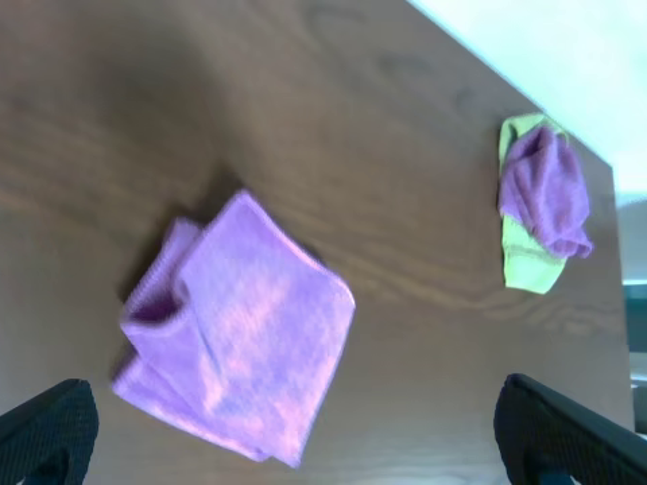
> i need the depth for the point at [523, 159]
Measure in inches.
23.9
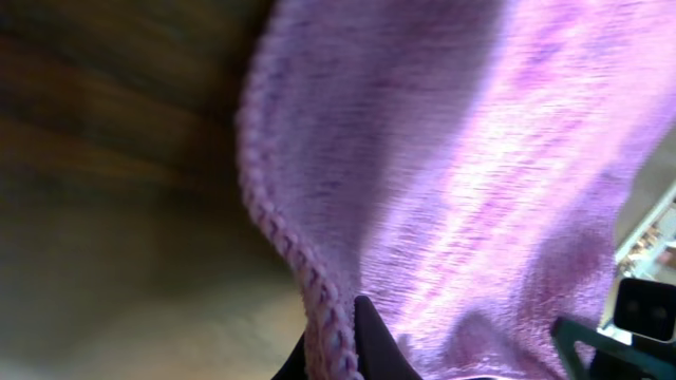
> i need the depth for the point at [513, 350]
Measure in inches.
8.7
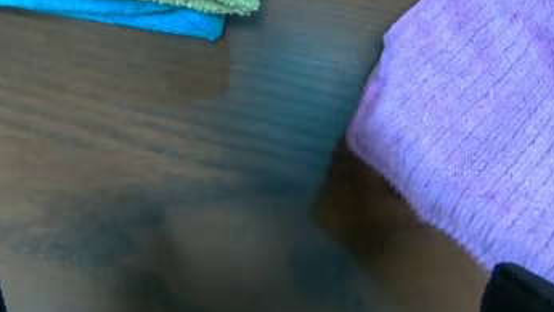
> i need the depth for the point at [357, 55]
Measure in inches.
10.0
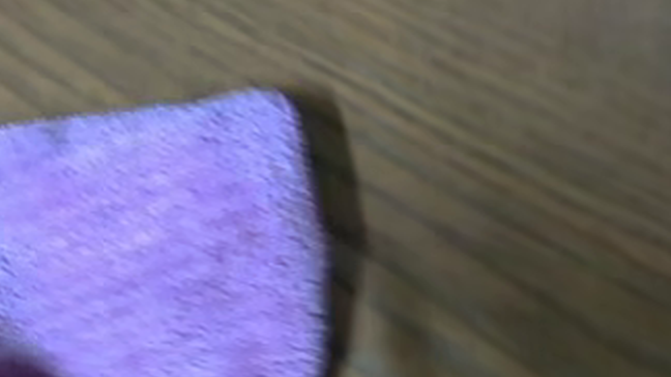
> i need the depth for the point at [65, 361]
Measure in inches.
7.6
